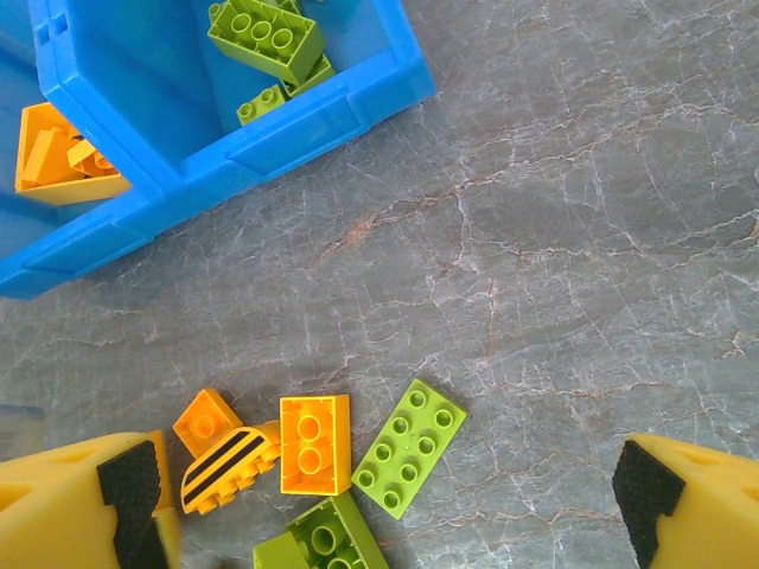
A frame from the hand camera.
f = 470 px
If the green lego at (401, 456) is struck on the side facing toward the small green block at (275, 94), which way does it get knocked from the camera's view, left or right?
right
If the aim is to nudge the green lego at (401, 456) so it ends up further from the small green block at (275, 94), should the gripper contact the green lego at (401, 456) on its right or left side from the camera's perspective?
left
